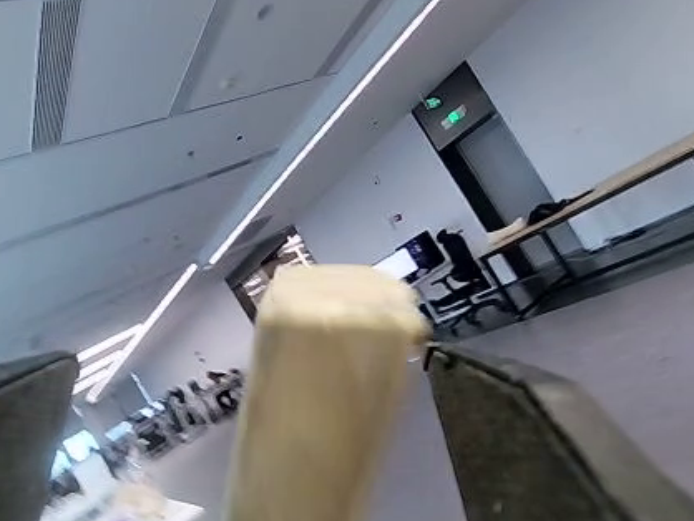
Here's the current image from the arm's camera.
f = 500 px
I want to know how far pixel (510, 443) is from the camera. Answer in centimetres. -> 7.2 cm
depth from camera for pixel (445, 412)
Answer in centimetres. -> 9.0 cm
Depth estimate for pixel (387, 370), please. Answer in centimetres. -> 8.7 cm
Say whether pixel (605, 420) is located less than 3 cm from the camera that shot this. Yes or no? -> no
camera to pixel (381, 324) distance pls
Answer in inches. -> 3.4 in
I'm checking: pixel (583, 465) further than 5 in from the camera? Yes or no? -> no
